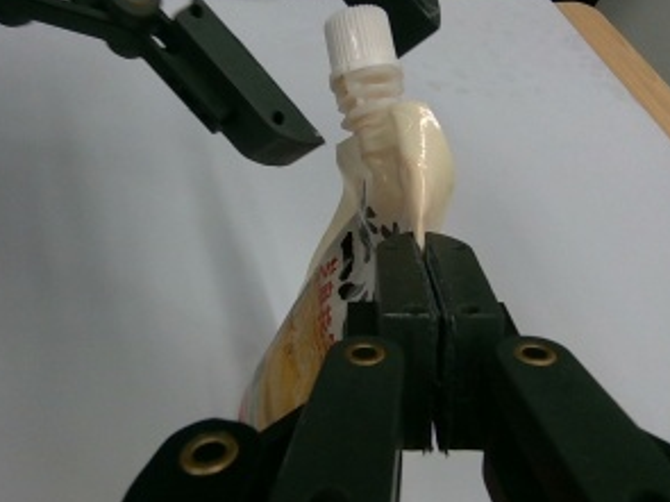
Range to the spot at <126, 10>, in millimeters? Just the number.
110
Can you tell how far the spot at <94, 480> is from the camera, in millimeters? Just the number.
208
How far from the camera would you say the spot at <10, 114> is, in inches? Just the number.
11.8
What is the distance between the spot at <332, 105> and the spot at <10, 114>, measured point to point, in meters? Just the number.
0.194
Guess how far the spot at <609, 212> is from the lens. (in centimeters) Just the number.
32.7
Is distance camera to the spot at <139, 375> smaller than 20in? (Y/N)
Y
